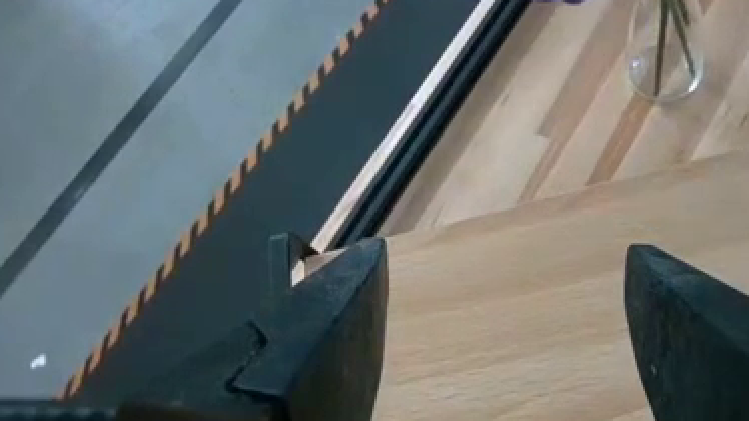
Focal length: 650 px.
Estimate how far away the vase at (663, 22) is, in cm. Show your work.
Actual span ≈ 4.8 cm
Opposite edges: (631, 22), (697, 22)
Span in pixels = 697 - 631 = 66 px
Distance from the camera = focal length · actual span / span in pixels = 650 · 4.8 / 66 = 47.3 cm
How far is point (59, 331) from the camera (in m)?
1.599
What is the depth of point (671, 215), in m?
0.315
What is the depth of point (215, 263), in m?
1.560
